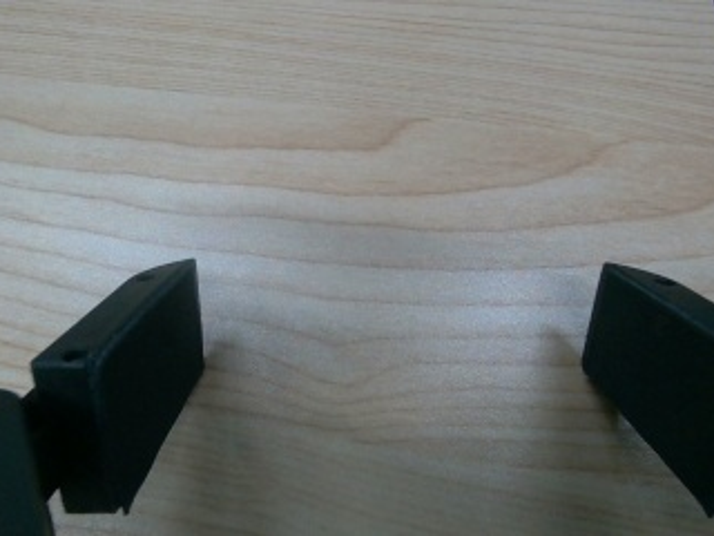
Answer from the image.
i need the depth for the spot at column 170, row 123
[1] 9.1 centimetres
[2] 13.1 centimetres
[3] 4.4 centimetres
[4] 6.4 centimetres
2
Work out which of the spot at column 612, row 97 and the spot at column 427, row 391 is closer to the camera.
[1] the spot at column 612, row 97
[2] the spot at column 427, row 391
2
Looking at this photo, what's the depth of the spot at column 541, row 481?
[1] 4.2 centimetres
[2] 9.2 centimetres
2
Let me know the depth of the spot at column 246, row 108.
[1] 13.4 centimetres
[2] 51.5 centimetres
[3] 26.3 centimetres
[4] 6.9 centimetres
1
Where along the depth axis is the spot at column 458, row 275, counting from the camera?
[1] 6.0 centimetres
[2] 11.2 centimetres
2
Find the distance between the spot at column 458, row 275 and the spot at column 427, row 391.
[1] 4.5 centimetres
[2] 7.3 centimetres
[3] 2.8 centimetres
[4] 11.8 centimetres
3
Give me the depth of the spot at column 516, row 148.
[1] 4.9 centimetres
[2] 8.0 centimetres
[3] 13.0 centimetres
3
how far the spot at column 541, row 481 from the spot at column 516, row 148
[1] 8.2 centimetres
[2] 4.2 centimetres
1
